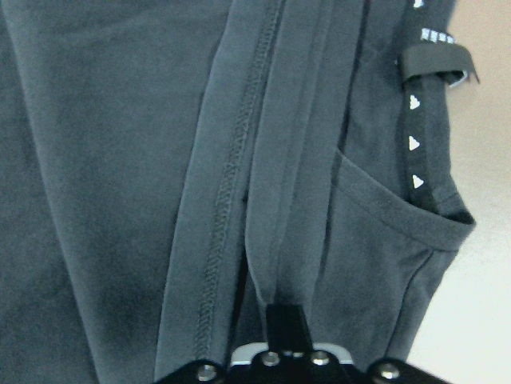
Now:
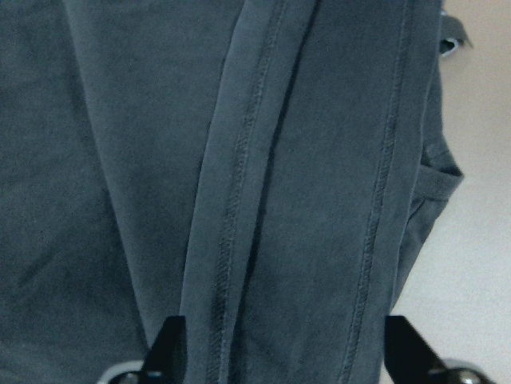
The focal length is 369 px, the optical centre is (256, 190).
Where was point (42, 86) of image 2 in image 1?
out of view
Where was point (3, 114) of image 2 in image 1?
out of view
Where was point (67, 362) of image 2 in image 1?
out of view
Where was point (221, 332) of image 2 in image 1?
out of view
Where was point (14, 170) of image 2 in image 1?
out of view
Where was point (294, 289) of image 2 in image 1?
out of view
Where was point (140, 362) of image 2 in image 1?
out of view
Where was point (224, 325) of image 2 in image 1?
out of view
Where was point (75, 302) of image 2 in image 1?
out of view
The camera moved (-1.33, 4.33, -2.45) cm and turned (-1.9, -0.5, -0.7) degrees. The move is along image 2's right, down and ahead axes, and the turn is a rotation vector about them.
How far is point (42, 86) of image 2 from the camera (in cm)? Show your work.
Same point in image 1: out of view, so can't triangulate
Depth ≈ 20.5 cm
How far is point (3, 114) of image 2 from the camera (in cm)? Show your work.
Same point in image 1: out of view, so can't triangulate
Depth ≈ 20.1 cm
